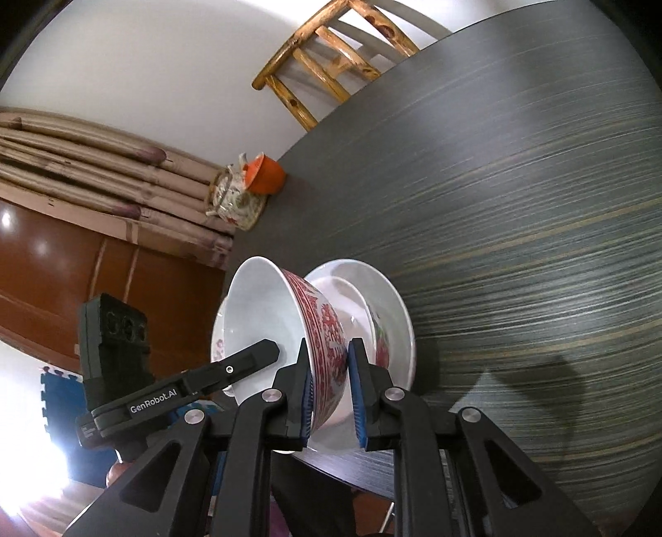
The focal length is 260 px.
What's the depth to the point at (202, 226)? Roughly is fine.

Depth: 92 centimeters.

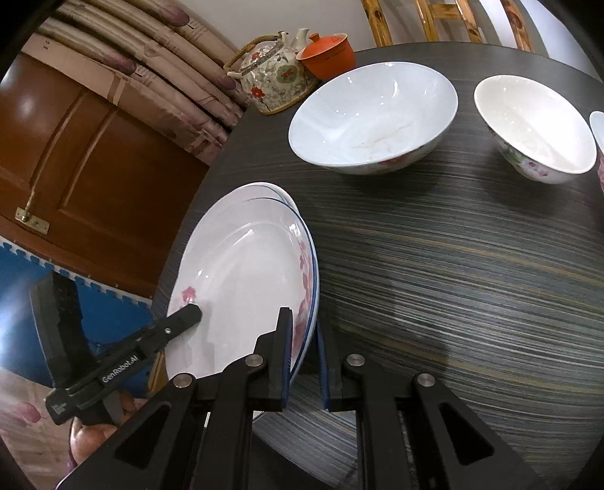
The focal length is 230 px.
What's the depth to the point at (496, 259)? Roughly is fine.

Depth: 12 centimeters.

